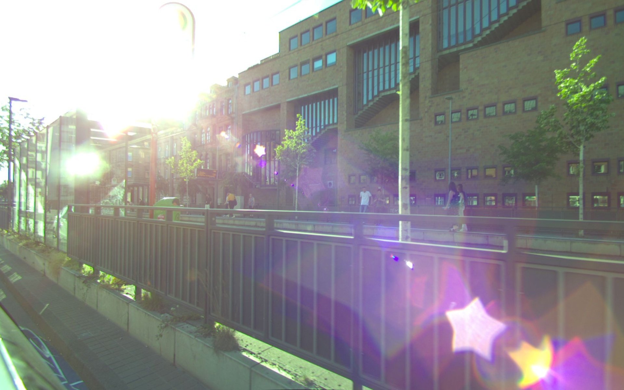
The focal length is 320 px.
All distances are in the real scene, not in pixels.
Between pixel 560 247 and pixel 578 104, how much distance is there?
461 centimetres

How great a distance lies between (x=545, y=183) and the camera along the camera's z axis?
21318 mm

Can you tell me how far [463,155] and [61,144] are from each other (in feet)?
81.7

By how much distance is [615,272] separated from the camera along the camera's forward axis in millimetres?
5784

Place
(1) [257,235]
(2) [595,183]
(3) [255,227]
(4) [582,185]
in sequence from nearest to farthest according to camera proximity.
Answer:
(4) [582,185] < (1) [257,235] < (3) [255,227] < (2) [595,183]

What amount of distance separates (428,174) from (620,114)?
17658 mm

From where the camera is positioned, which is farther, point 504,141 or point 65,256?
point 504,141

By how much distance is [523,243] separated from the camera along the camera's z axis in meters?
9.38

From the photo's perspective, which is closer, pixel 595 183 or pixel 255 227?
pixel 255 227

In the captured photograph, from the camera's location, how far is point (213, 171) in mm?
46444

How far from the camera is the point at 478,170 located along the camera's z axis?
2399 centimetres

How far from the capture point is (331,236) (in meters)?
12.9

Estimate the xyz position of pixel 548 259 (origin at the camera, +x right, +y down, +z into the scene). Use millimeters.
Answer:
(4895, 1298, 6578)

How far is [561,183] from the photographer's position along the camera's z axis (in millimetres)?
20792

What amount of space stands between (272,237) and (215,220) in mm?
8623

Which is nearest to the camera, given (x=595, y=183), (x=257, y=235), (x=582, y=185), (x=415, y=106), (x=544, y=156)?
(x=415, y=106)

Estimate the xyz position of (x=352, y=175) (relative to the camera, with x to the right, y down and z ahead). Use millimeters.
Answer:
(4415, -1758, 31352)

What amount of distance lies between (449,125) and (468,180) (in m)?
4.47

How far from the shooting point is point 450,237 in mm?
10674

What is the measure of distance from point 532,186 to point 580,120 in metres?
13.4

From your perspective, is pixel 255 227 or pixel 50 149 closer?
pixel 50 149

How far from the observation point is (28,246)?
731 centimetres

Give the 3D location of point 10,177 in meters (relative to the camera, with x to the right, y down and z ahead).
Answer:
(-9.34, -0.49, 10.20)
